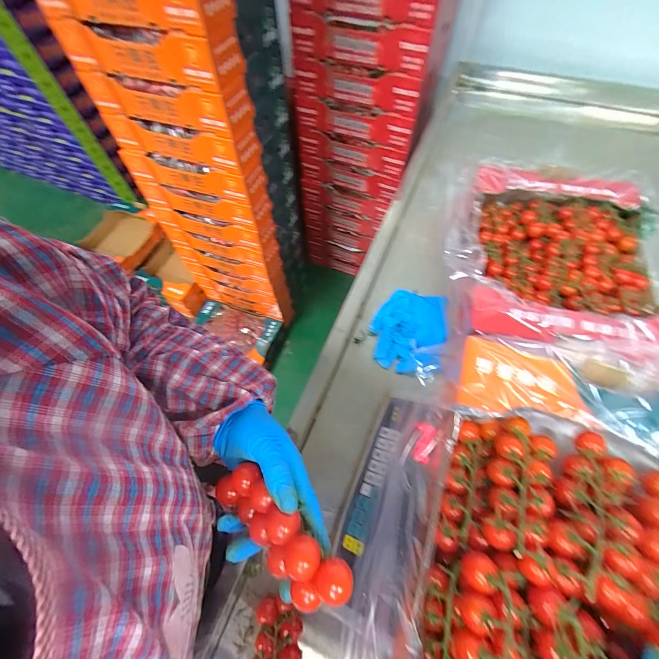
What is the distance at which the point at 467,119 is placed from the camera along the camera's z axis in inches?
36.38

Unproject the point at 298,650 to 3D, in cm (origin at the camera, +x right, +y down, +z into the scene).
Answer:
(-3.6, 37.6, 37.8)

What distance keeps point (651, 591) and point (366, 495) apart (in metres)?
0.264

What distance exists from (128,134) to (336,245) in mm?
851

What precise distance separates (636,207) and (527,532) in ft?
2.055

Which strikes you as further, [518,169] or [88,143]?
[88,143]

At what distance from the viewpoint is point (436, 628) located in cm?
27.5

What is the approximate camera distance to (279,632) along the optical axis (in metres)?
0.375

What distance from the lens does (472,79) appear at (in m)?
1.056

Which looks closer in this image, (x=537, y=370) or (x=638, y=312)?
(x=537, y=370)

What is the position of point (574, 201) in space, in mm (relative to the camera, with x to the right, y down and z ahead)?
(462, -242, 608)

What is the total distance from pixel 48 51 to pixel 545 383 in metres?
1.962

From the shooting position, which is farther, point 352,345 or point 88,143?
point 88,143

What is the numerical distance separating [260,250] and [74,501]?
94.2cm

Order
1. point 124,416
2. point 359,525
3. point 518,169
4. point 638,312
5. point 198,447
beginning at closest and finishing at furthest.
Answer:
point 124,416 < point 198,447 < point 359,525 < point 638,312 < point 518,169

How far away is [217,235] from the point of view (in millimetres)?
1038

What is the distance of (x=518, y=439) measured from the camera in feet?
1.020

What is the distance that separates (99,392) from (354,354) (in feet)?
1.390

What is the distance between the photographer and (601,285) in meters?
0.537

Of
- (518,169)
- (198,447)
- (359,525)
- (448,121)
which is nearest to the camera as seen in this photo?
(198,447)

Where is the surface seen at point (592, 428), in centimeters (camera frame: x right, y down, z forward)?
(24.4, 9.2, 29.9)

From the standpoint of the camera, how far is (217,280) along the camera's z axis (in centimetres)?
128.8

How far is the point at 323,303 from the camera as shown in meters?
1.511
